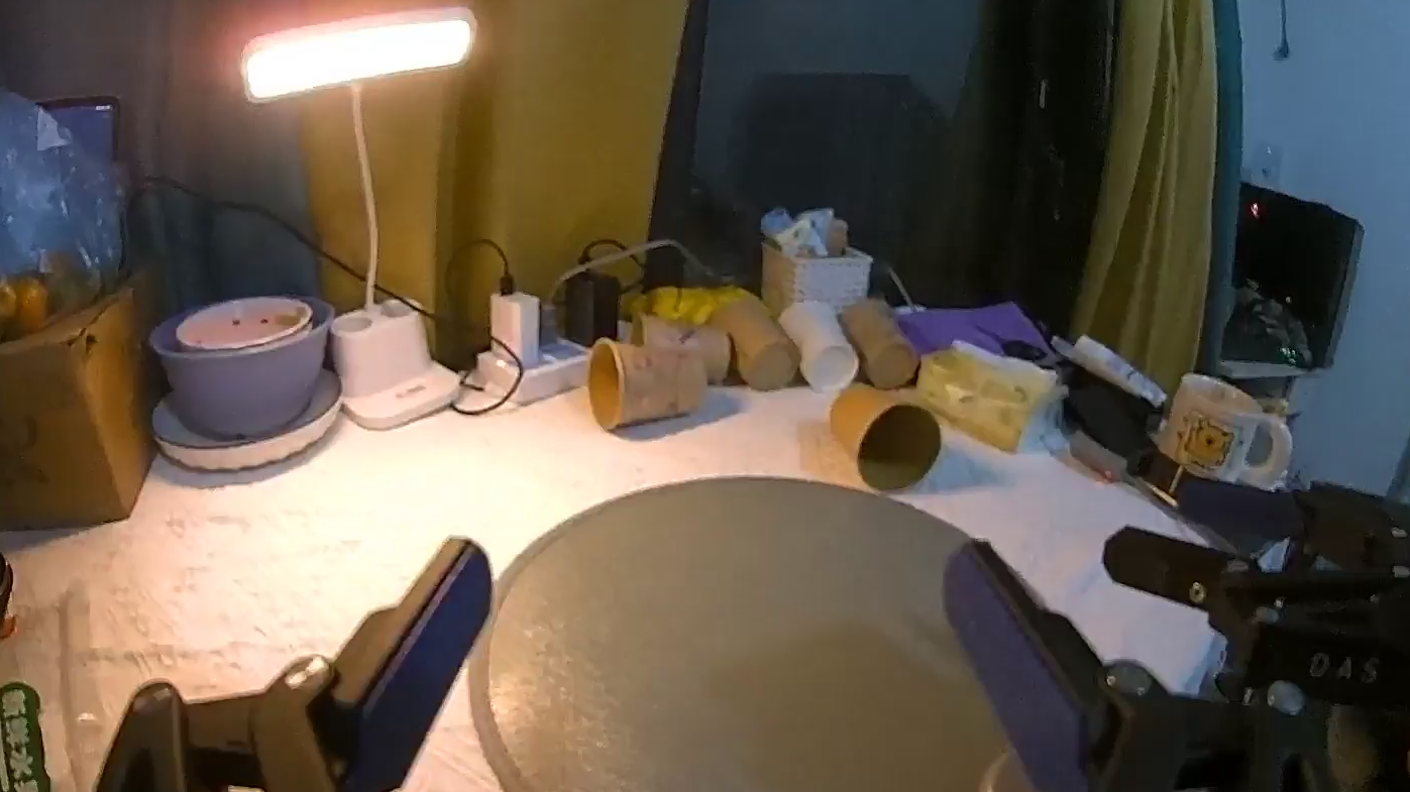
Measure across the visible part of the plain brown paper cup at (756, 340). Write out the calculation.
True span ≈ 10.3 cm
Opposite edges: (733, 300), (783, 387)
Span in the image = √((783 − 733)² + (387 − 300)²) = 100 px
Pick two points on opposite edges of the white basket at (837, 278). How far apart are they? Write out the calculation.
True span ≈ 12.0 cm
Opposite edges: (762, 278), (868, 286)
Span in the image = √((868 − 762)² + (286 − 278)²) = 106 px
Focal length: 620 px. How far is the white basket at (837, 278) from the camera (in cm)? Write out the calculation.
Depth = focal length × true span ÷ span in the image = 620 × 12.0 ÷ 106 = 70.2 cm
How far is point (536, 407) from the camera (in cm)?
52.5
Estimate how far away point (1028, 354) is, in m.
0.654
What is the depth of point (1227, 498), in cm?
17.8
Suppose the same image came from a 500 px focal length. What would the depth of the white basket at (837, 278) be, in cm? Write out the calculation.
Depth = focal length × true span ÷ span in the image = 500 × 12.0 ÷ 106 = 56.6 cm
